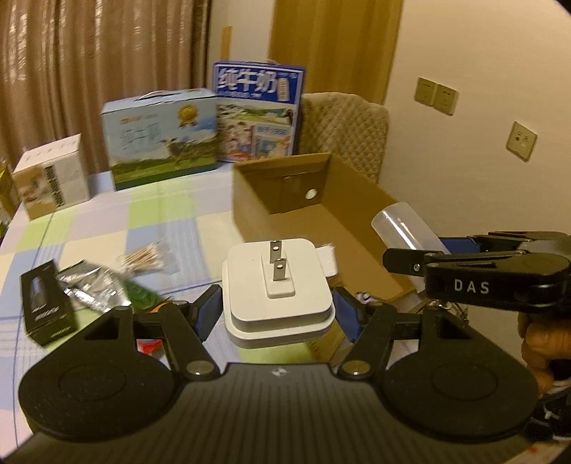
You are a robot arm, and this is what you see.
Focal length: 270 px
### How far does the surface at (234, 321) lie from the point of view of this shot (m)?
About 0.121 m

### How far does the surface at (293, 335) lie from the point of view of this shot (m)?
About 0.122 m

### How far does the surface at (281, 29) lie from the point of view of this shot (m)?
About 0.588 m

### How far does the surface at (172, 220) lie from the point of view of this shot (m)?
About 0.498 m

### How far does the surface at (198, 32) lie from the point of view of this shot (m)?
About 1.067 m

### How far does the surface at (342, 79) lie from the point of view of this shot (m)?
About 0.766 m

